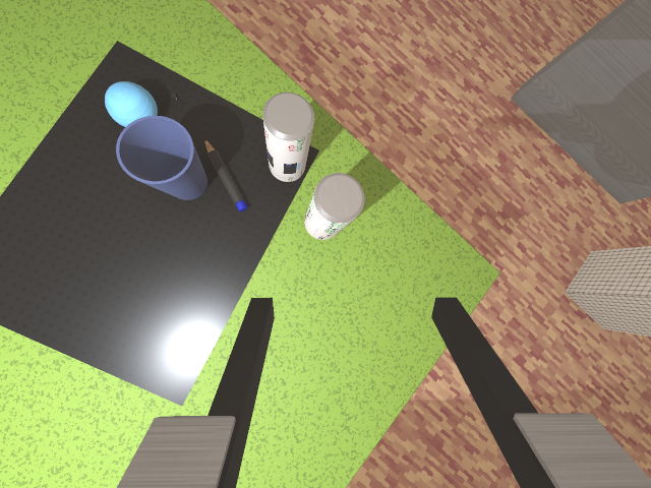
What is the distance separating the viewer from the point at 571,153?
129.8 cm

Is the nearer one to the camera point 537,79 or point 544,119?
point 537,79

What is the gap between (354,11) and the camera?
1.24 metres

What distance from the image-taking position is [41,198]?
0.36m

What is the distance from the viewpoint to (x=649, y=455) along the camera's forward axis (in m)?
1.19

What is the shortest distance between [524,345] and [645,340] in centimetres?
61.2

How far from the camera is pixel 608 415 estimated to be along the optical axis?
1183mm

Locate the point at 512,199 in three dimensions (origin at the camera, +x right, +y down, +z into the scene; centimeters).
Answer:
(82.5, -19.6, 123.9)

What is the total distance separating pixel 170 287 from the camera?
373mm

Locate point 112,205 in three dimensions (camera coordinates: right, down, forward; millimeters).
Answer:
(-284, -51, 374)

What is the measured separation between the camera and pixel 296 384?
1.254ft

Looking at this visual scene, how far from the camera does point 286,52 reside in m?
1.16

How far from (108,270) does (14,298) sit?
0.351 feet

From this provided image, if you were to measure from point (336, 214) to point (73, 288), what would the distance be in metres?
0.35

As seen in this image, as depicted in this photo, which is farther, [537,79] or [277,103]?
[537,79]

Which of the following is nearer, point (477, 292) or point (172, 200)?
point (172, 200)

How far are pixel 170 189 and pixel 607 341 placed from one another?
1.75 metres

